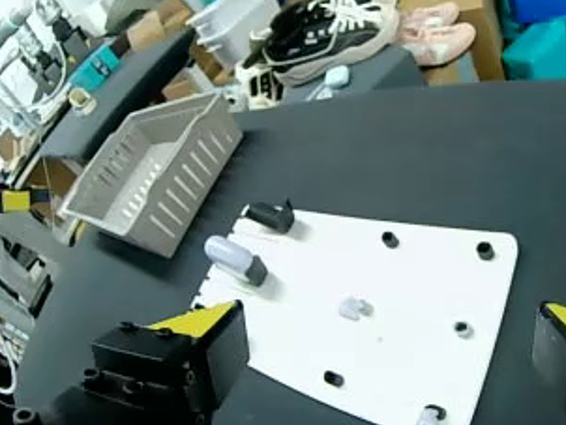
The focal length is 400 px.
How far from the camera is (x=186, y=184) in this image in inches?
20.50

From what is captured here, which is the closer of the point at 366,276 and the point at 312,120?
the point at 366,276

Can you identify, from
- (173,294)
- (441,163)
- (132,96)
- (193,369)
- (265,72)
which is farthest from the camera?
(132,96)

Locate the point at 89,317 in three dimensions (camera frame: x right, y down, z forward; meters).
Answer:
(-0.317, 0.170, 0.565)

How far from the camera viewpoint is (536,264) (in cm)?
23.4

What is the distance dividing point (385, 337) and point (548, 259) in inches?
5.16

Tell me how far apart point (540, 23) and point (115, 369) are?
137.2 cm

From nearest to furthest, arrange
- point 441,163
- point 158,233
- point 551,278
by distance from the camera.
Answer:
point 551,278, point 441,163, point 158,233

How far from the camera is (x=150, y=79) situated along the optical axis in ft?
4.598

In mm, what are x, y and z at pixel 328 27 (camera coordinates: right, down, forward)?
(81, -379, 746)

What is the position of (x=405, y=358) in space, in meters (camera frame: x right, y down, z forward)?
(0.079, 0.104, 0.253)

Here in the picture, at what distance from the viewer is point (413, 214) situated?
1.073 ft

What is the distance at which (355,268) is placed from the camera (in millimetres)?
322

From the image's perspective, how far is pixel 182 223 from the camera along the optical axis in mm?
523

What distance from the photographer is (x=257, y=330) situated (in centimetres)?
34.6

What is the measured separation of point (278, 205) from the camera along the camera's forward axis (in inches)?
17.50

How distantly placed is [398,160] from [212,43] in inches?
64.28

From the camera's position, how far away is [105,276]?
599mm

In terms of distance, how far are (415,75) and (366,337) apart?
61.9 centimetres

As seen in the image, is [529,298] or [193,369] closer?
[193,369]

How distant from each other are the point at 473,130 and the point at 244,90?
84.9 cm

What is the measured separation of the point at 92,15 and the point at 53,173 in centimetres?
217.4

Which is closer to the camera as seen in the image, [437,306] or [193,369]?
[193,369]
